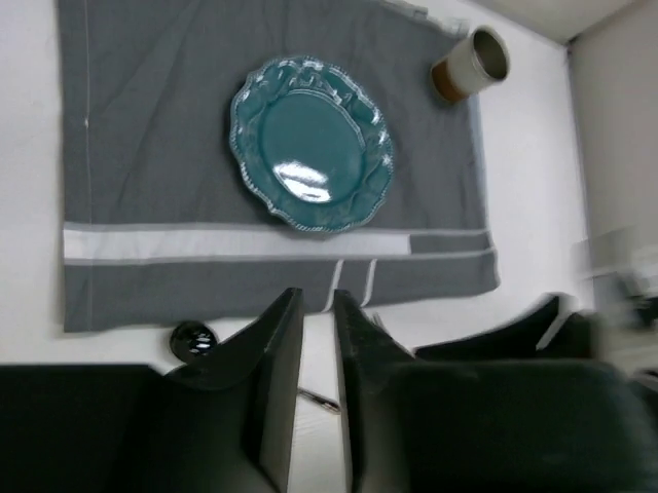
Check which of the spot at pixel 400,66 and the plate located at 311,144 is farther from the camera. the spot at pixel 400,66
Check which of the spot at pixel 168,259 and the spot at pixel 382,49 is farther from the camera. the spot at pixel 382,49
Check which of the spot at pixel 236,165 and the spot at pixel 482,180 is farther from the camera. the spot at pixel 482,180
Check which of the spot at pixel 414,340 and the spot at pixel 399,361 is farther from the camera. the spot at pixel 414,340
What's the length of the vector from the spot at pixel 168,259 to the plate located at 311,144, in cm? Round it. 20 cm
